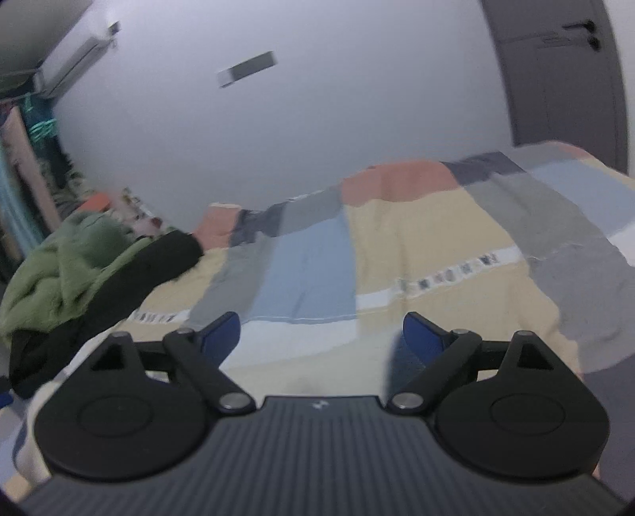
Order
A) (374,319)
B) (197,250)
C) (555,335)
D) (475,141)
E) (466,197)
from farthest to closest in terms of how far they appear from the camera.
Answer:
(475,141) → (197,250) → (466,197) → (374,319) → (555,335)

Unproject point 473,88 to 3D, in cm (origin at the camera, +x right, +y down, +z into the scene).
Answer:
(90.6, -92.6, 139.8)

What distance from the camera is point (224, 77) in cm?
145.2

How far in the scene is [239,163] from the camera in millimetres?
1704

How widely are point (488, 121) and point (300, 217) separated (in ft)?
5.01

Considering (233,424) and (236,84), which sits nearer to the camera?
(233,424)

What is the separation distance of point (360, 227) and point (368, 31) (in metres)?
1.41

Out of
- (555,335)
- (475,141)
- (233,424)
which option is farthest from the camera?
(475,141)

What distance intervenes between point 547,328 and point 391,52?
1.62m

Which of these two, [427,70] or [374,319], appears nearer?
[374,319]

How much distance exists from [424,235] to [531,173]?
29.8 cm

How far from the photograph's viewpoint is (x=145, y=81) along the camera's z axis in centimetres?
143.5

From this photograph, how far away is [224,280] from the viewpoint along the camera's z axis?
0.54 metres

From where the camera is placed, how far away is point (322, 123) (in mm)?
1575

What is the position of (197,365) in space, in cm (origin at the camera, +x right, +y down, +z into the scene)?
(-3.4, 3.3, 7.0)

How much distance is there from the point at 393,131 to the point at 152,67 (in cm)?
157.6

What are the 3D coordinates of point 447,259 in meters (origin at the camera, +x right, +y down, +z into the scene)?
(0.171, 0.020, 0.373)

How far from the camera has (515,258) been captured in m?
0.31

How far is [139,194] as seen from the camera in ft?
5.96

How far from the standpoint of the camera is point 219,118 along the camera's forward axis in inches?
61.79

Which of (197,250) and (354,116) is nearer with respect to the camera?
(197,250)

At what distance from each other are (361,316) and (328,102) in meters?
1.47

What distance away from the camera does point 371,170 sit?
2.069 feet
